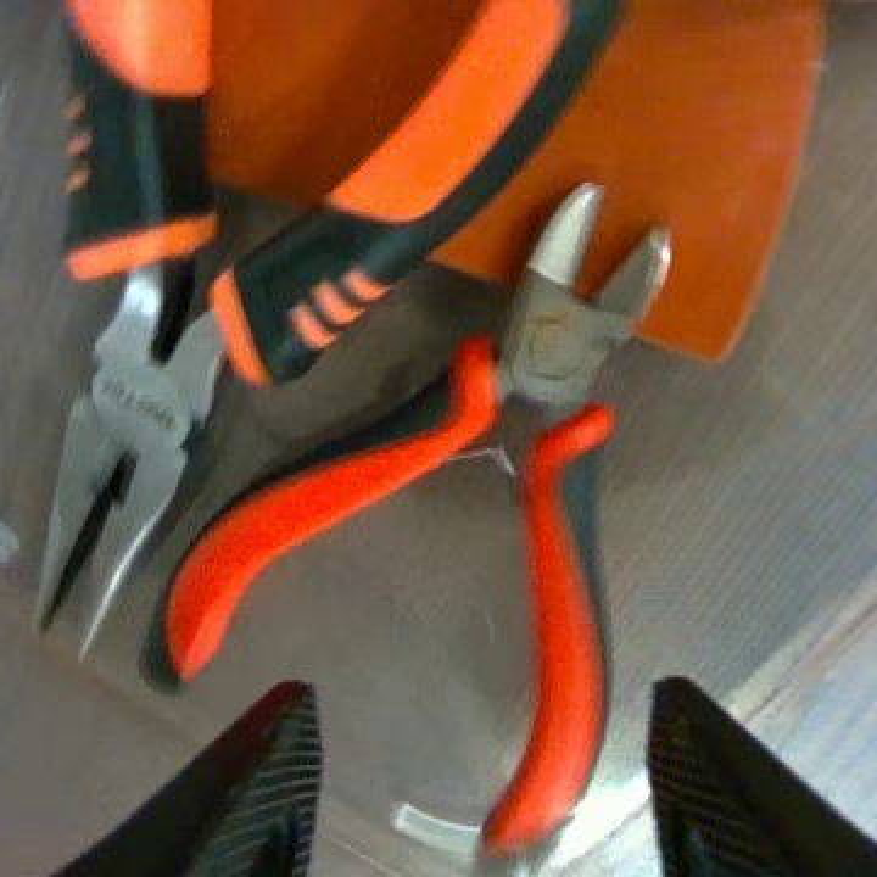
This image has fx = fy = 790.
Compute the distance from the fingertips to the handle @ (295, 293). Roughly is fine.
About 6 cm
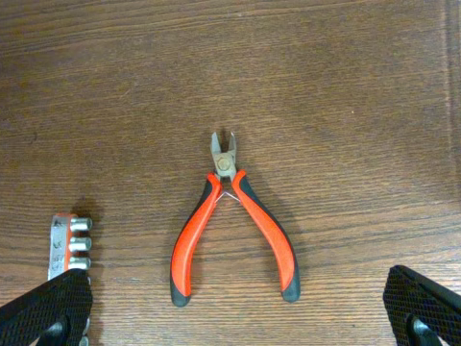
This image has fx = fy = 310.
Compute the distance from the fingertips to the handle @ (268, 224). Roughly is fine.
About 9 cm
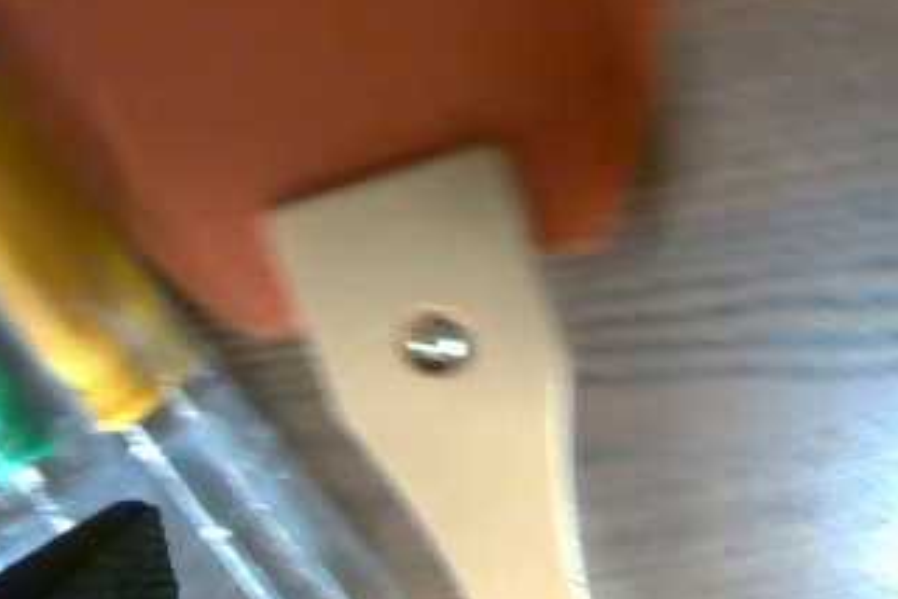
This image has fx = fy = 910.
Compute the distance from the fingertips to the handle @ (407, 250). Roughly is fine.
About 5 cm
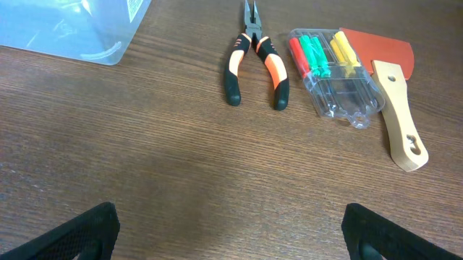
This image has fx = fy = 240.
Compute the distance from the fingertips to the handle @ (409, 152). Roughly is fine.
About 20 cm
